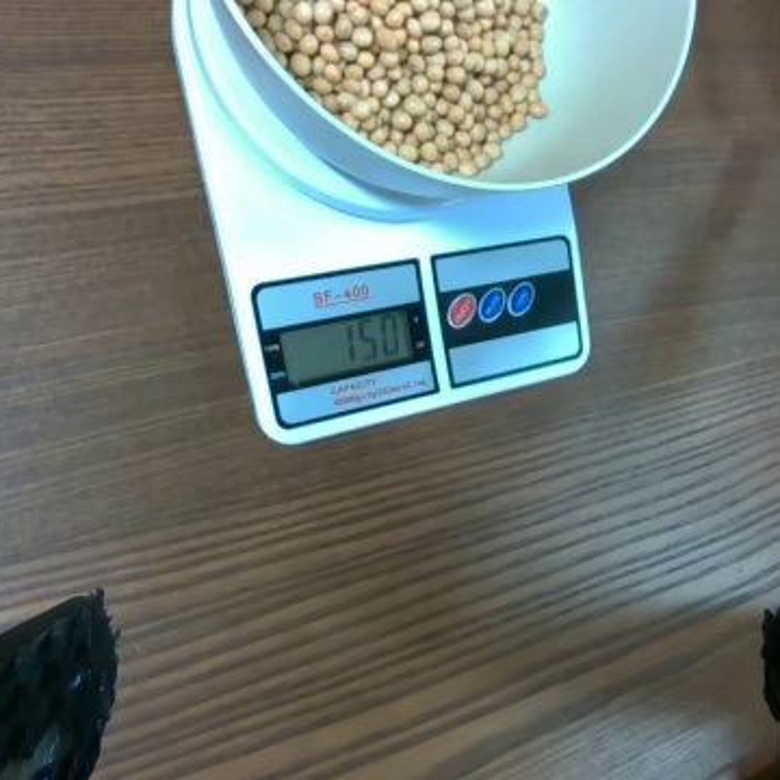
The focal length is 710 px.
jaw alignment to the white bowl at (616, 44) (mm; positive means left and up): -60, 74
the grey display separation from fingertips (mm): 192
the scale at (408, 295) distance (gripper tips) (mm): 201
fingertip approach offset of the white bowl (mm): 220
